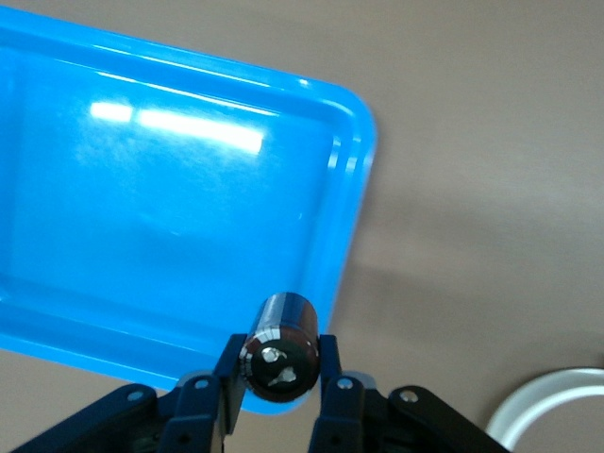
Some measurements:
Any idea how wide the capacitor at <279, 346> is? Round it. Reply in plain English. From the image, the width of the capacitor at <279, 346> is estimated at 3 cm.
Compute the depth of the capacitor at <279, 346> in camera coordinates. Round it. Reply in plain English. The capacitor at <279, 346> has a depth from the camera of 13 cm.
